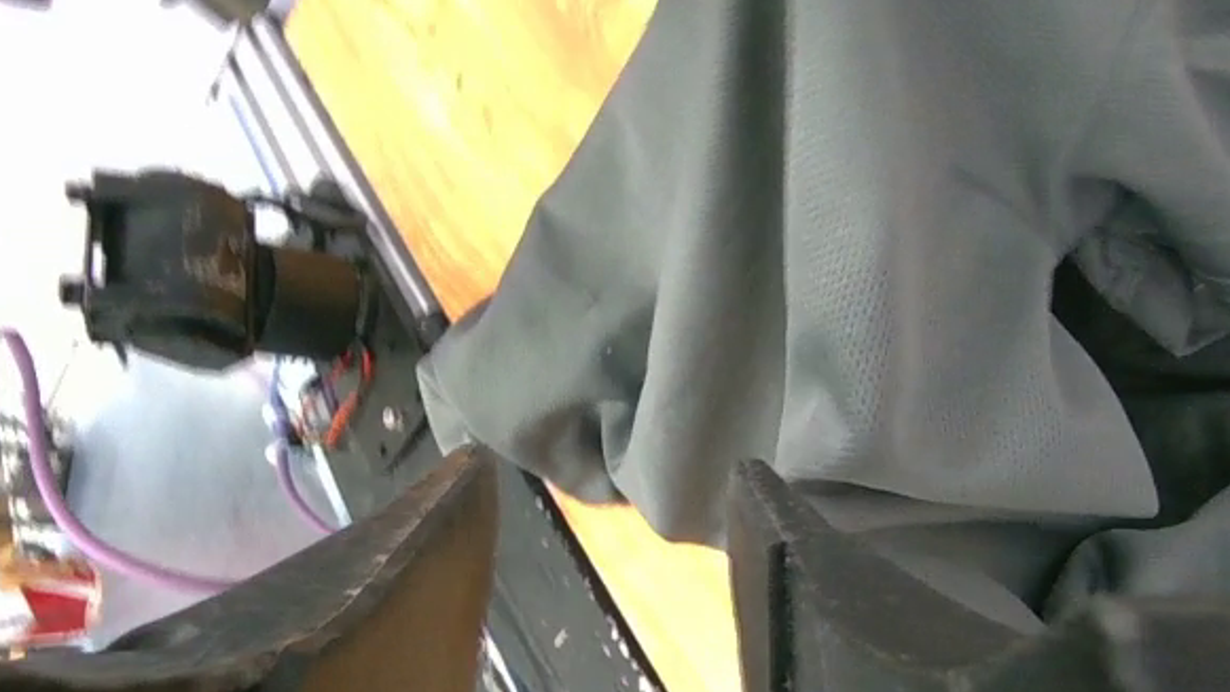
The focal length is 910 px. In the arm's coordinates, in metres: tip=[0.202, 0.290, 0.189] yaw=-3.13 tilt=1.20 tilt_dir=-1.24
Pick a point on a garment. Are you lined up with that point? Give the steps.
Garment: pixel (1156, 79)
Going straight down, the gripper lands at: (993, 504)
Offset right in the picture ~ 0.074 m
Offset up in the picture ~ 0.074 m
Picture right, in the arm's axes = (cos(yaw), sin(yaw)) = (cos(-3.13), sin(-3.13)) = (-1.000, -0.012)
Picture up, in the arm's axes = (-sin(yaw), cos(yaw)) = (0.012, -1.000)
Move = offset right * picture right + offset up * picture up = 0.074 * (-1.000, -0.012) + 0.074 * (0.012, -1.000) = (-0.073, -0.075) m
Goal = tip + move = (0.202, 0.290) + (-0.073, -0.075) = (0.129, 0.215) m
Distance to move = sqrt((-0.073)**2 + (-0.075)**2) = 0.105 m
Lined up (within 0.02 m)? 0.105 >= 0.02, so no
